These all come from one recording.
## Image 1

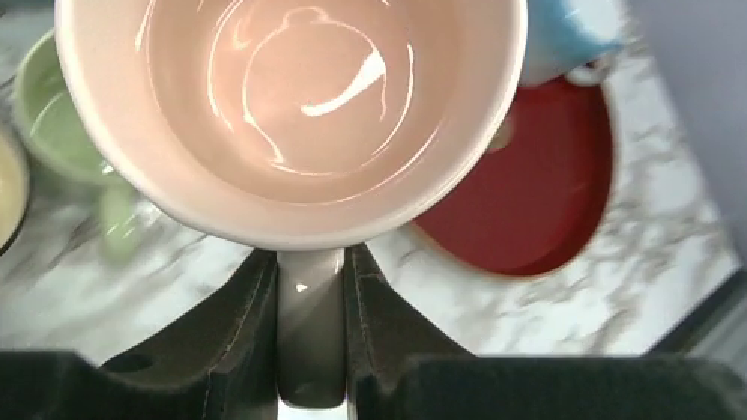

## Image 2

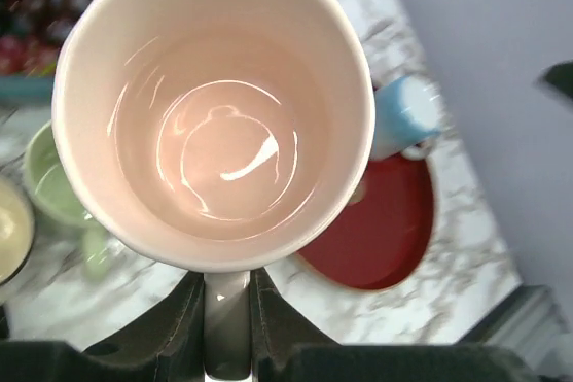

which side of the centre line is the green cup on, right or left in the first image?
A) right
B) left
B
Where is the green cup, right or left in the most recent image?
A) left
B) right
A
